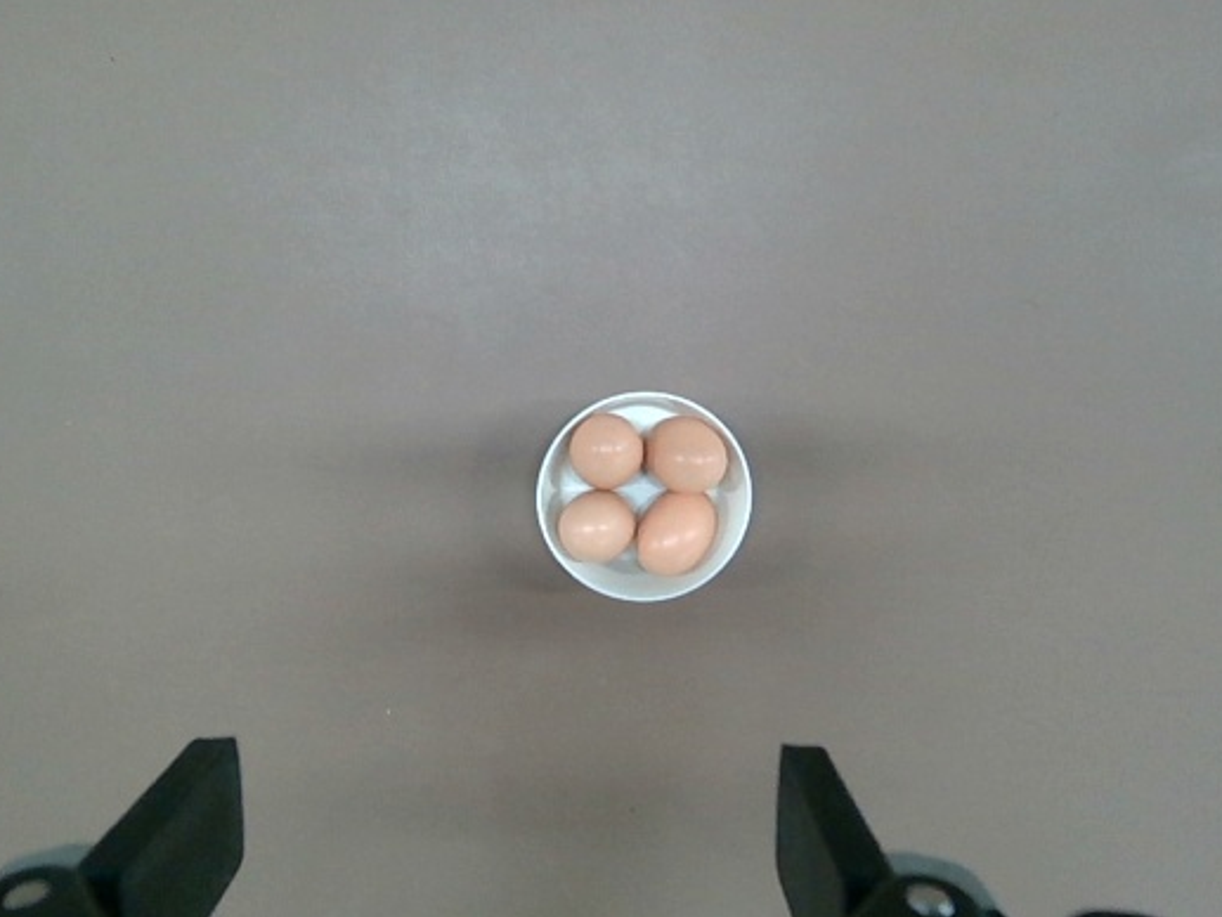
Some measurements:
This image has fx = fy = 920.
If both were equally far from the lens, would the white bowl @ column 615, row 580 block more of the view behind it than the topmost egg @ column 606, row 450? -> yes
Would you advise leaving a smaller empty area for the white bowl @ column 615, row 580 than for the brown egg @ column 674, row 540 on a desk? -> no
